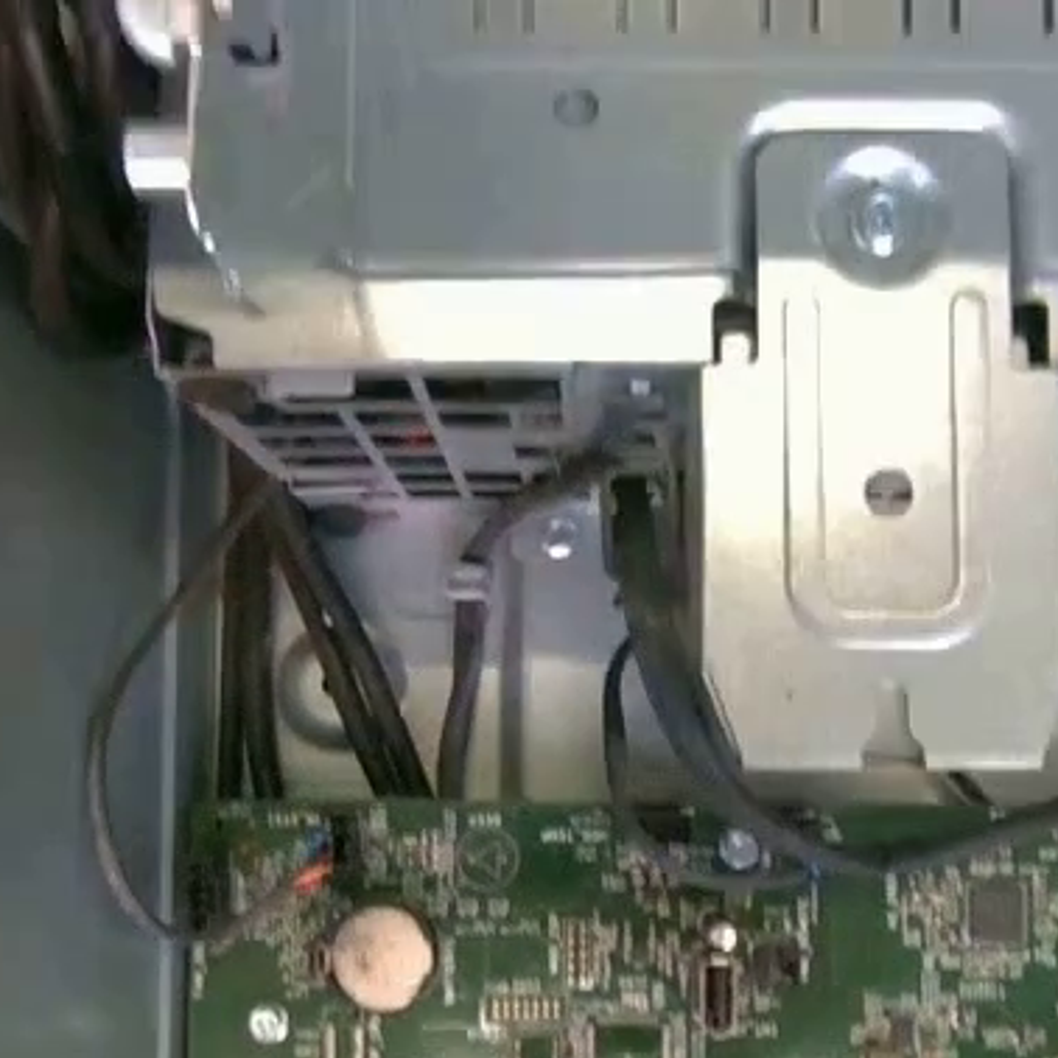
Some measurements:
If a sheet were pulled sideways across the picture so it covered the grey metal drive cage at 888,477 before the round coin battery at 379,961, which side would it come from, left or right? Answer: Right.
Towing the grey metal drive cage at 888,477 and the round coin battery at 379,961 away from the lens together, is the grey metal drive cage at 888,477 the trailing one? Answer: Yes.
Tap the grey metal drive cage at 888,477 on its right side, camera view. Does the grey metal drive cage at 888,477 end up closer or farther, relative to the round coin battery at 379,961? Answer: Closer.
If the robot must leave behind whichever item appears nearer the bottom of the photo, which of the round coin battery at 379,961 or the grey metal drive cage at 888,477 does it take? Answer: The grey metal drive cage.
If the image were displayed upside down on a monitor, which of the round coin battery at 379,961 or the grey metal drive cage at 888,477 would a viewer see further down the screen? Answer: The grey metal drive cage.
